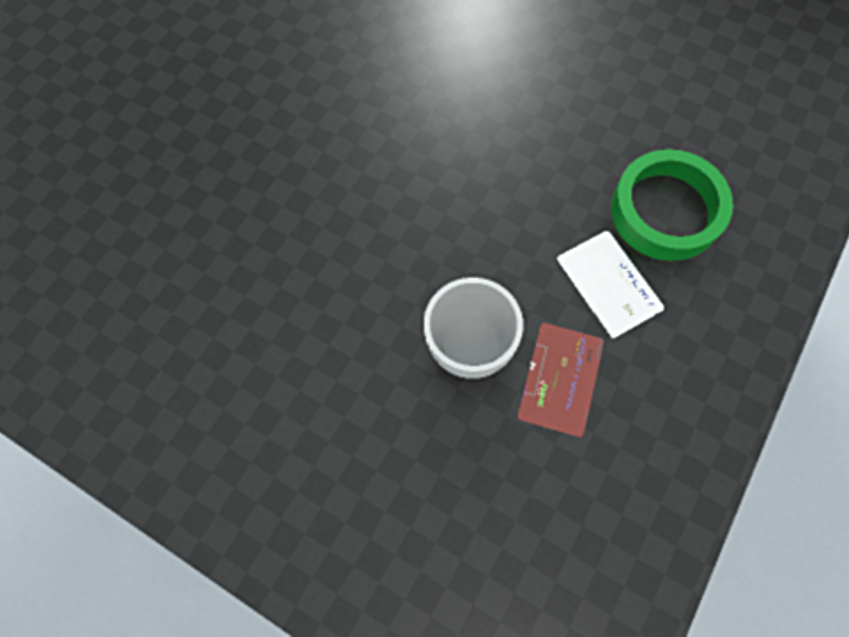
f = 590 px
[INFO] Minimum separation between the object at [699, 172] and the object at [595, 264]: 0.8 cm
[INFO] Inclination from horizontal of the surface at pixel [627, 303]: 0 deg
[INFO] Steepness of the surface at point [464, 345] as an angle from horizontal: 0 deg
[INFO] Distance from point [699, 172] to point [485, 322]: 23.6 cm
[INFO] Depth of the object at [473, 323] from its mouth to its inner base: 5.2 cm
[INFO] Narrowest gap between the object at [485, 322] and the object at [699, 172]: 13.3 cm
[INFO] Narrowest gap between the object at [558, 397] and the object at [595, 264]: 0.8 cm
